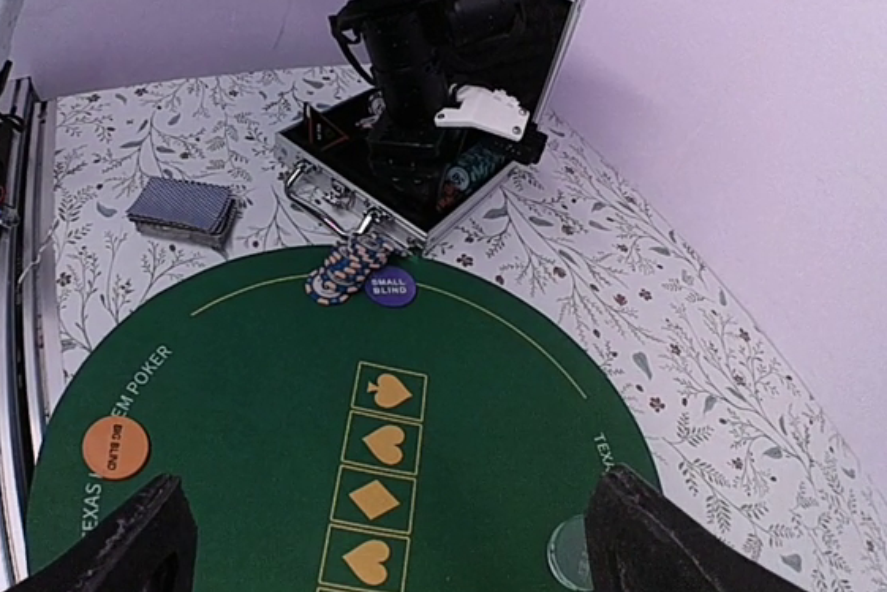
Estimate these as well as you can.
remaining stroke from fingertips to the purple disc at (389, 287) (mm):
347
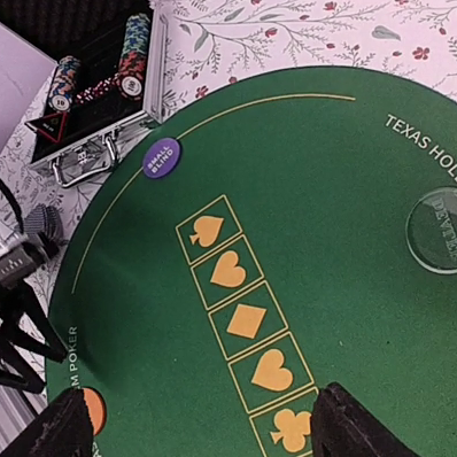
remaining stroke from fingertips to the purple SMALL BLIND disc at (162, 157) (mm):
325
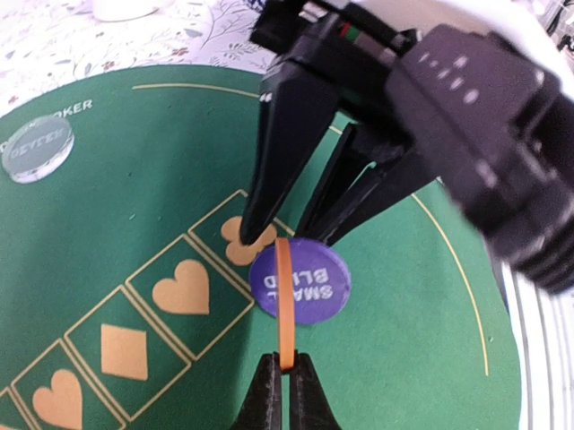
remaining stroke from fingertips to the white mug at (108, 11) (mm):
305
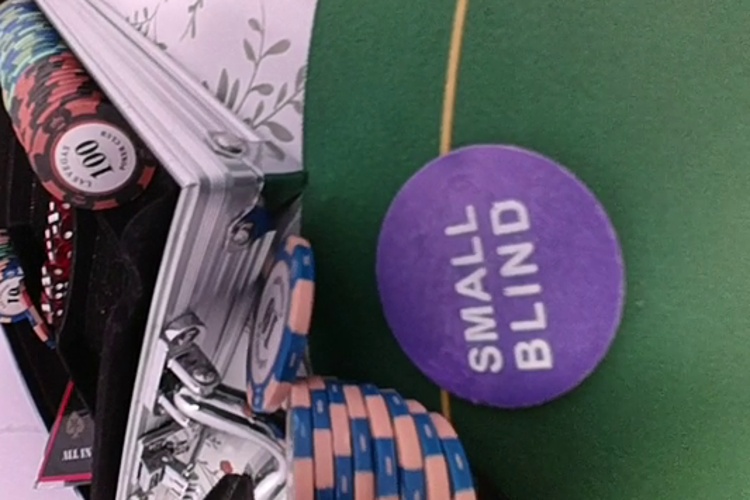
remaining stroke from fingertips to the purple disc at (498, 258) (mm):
9
